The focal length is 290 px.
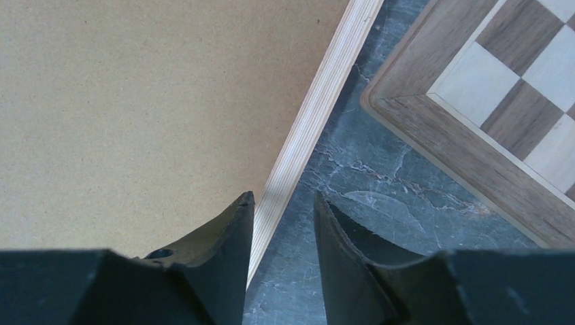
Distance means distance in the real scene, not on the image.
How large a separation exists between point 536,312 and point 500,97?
0.492ft

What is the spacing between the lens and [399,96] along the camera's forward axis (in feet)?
0.480

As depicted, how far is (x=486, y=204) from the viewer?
0.169m

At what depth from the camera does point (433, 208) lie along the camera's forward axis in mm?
181

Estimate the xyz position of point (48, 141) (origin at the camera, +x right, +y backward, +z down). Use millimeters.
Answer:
(-135, -164, -12)

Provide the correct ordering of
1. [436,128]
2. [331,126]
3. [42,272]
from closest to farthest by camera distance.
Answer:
1. [42,272]
2. [436,128]
3. [331,126]

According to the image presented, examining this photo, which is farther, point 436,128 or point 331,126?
point 331,126

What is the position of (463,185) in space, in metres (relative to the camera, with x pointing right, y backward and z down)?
(0.100, -0.166, 0.013)

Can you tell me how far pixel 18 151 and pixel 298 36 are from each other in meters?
0.170

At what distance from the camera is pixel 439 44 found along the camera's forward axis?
14.2 centimetres

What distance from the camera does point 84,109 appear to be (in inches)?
6.35

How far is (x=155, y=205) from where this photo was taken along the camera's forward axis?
0.564 feet

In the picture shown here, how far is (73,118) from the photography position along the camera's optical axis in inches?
6.38

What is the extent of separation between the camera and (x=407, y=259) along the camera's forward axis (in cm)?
6.8

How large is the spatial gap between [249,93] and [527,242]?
0.196m

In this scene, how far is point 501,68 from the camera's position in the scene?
0.144 meters

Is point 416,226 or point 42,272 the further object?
point 416,226

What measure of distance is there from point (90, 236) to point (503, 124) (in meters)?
0.237

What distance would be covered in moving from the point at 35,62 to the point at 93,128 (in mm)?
45

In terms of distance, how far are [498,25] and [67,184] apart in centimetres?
24.4

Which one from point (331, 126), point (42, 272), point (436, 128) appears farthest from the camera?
point (331, 126)

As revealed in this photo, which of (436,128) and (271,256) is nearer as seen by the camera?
(436,128)

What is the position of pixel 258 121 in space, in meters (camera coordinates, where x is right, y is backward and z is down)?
(-0.016, -0.165, -0.023)
